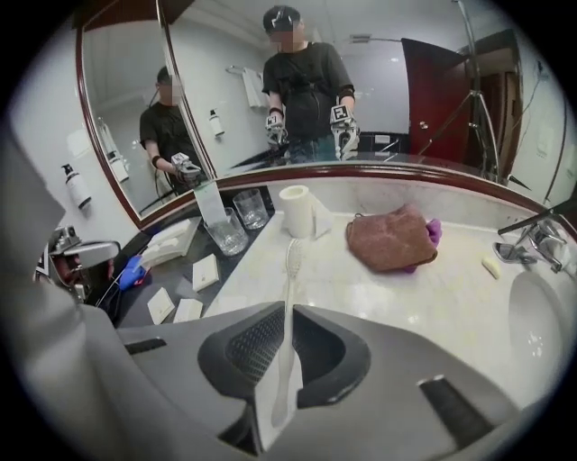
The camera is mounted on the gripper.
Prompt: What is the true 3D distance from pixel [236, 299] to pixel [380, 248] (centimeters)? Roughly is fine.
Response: 27

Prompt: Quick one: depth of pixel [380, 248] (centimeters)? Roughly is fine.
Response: 21

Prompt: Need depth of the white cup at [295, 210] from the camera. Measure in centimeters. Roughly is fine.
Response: 27

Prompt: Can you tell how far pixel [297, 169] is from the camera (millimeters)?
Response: 316

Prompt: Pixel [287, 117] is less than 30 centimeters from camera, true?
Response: No.

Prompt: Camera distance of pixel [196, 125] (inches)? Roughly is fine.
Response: 21

